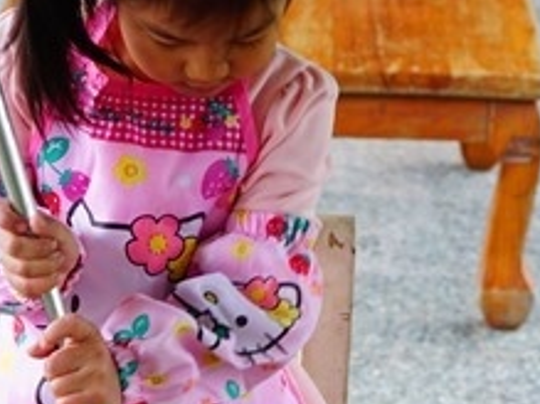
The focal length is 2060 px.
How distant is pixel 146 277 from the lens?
189 cm

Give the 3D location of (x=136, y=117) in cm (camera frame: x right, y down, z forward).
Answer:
(-12, -8, 188)

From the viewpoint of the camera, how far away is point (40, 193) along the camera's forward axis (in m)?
1.91

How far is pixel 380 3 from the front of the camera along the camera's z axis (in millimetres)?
3670

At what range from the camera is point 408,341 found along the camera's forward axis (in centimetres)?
357

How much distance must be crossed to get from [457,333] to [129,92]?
183cm

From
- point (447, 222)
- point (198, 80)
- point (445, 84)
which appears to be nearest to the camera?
point (198, 80)

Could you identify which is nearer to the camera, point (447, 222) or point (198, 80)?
point (198, 80)

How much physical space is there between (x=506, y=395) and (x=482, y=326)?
0.82 ft

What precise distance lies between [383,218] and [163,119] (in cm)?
218

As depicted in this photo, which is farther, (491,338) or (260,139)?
(491,338)

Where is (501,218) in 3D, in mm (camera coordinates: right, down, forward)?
(405, 28, 3592)

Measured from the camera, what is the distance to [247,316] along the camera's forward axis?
6.00 feet

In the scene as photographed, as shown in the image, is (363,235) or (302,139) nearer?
(302,139)

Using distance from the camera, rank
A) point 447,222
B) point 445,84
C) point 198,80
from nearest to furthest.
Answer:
point 198,80
point 445,84
point 447,222

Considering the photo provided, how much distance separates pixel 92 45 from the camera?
1.79 m

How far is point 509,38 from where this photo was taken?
11.5 ft

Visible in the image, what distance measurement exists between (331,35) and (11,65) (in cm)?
168

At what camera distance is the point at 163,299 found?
1888mm

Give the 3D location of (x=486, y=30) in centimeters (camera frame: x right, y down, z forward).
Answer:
(37, -29, 354)

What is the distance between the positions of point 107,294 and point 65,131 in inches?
6.1

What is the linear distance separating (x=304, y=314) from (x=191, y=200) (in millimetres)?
149

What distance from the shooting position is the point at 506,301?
361 centimetres
